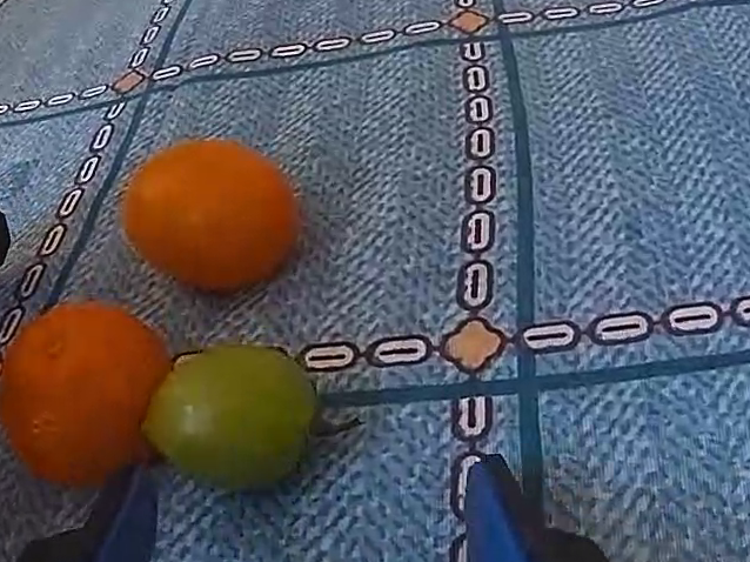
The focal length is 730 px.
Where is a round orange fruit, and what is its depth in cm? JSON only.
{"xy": [80, 392], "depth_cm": 13.4}
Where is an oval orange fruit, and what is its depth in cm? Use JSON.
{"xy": [211, 214], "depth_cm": 16.0}
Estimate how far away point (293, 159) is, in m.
0.205
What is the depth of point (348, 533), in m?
0.129
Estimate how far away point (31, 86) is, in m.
0.282
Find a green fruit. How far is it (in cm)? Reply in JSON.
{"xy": [233, 414], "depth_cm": 12.9}
